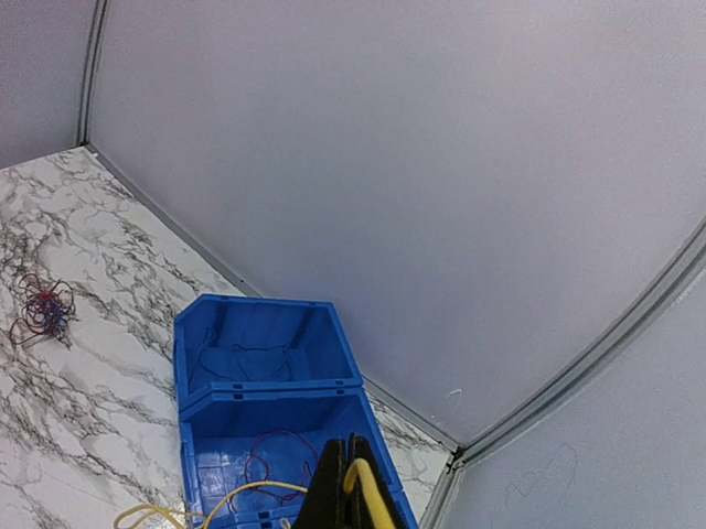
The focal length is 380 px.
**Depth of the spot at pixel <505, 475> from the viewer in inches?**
The depth is 18.6 inches.

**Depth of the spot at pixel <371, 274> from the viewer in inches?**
The depth is 22.9 inches.

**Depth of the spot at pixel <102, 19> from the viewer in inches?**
The depth is 25.9 inches.

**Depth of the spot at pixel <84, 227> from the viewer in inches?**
The depth is 24.7 inches.

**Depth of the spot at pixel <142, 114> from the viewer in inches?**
The depth is 27.5 inches.

